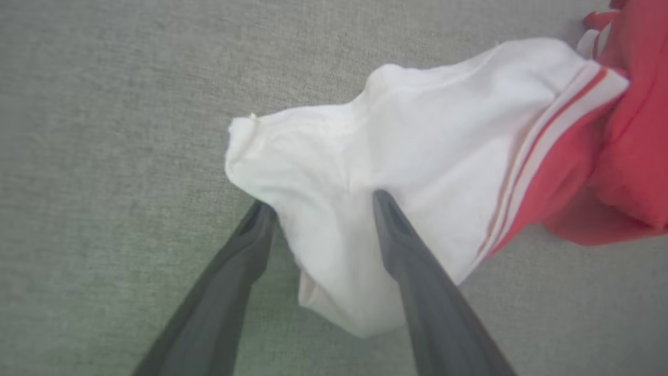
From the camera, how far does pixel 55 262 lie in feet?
0.312

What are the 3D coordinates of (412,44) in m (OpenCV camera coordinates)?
(0.044, -0.081, 0.146)

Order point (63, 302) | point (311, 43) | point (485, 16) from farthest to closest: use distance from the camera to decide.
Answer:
point (485, 16), point (311, 43), point (63, 302)

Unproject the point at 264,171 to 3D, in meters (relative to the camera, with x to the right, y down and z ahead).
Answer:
(-0.027, -0.006, 0.102)

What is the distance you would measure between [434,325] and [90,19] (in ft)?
0.582

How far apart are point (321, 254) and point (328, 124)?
0.181 ft

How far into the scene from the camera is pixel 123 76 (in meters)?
0.108

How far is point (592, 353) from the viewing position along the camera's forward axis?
0.147m

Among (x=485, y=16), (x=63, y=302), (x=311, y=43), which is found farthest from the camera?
(x=485, y=16)

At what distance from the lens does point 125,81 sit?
0.108 meters

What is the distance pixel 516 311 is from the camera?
0.137 meters

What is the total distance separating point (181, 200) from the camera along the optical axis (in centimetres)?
10.8

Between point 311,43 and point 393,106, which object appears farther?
point 311,43

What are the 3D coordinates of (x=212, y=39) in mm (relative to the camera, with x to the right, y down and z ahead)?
(-57, -70, 120)

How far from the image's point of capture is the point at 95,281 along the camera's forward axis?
9.8cm

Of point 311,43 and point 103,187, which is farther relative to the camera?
point 311,43

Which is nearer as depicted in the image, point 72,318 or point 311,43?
point 72,318

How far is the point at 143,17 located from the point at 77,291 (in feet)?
0.394

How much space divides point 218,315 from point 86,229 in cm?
8.0

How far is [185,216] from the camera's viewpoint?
0.354 feet

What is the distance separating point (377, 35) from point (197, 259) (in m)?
0.143

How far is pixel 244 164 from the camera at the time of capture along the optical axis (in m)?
0.104

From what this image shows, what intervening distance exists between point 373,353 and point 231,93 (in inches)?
5.28
